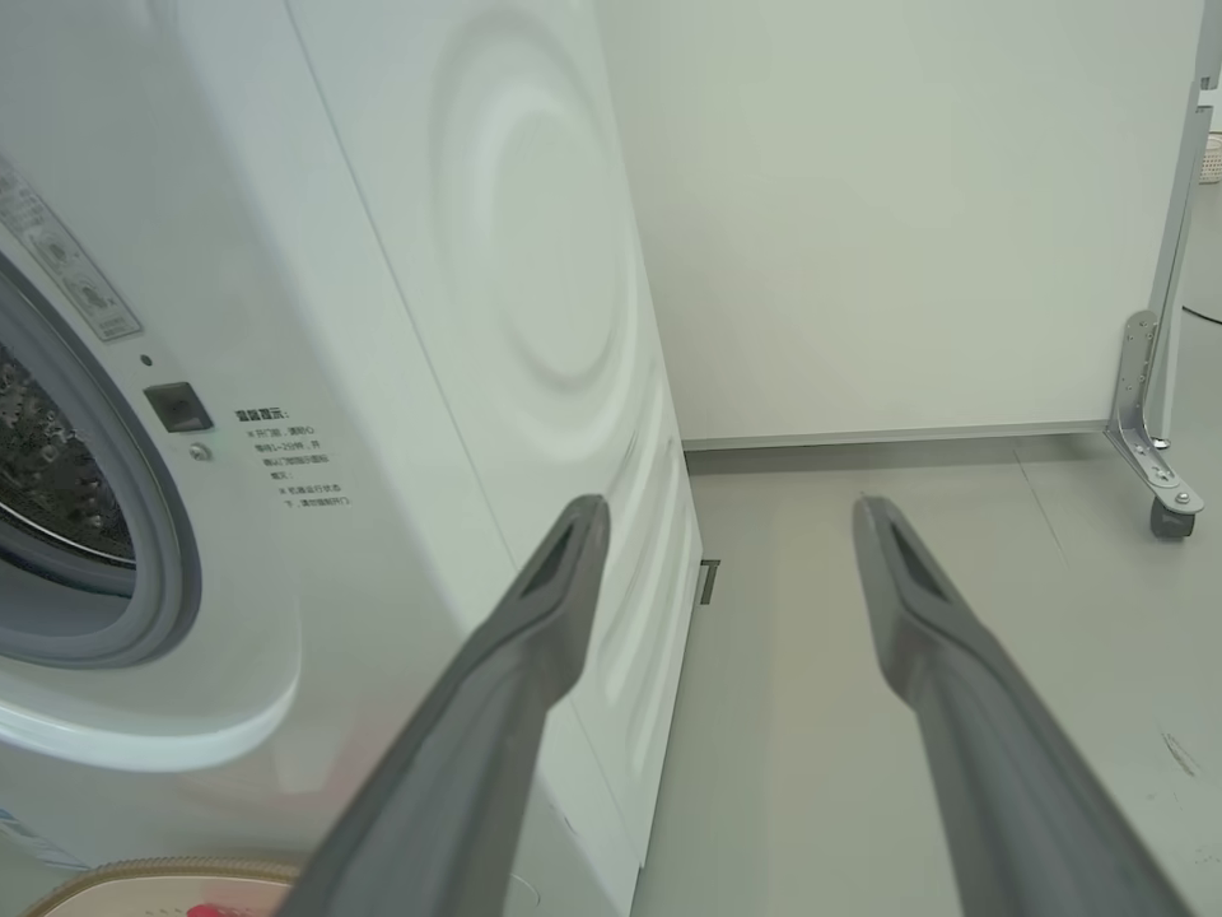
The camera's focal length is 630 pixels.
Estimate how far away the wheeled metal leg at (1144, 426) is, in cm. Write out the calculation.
Real span ≈ 26.3 cm
Edge pixels: (1123, 340), (1172, 538)
Span in the image = sqrt((1172 - 1123)^2 + (538 - 340)^2) = 204 px
Distance = focal length * real span / span in the image = 630 * 26.3 / 204 = 81.2 cm
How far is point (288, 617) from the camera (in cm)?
32.0
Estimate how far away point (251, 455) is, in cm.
24.2
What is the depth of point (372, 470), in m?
0.241
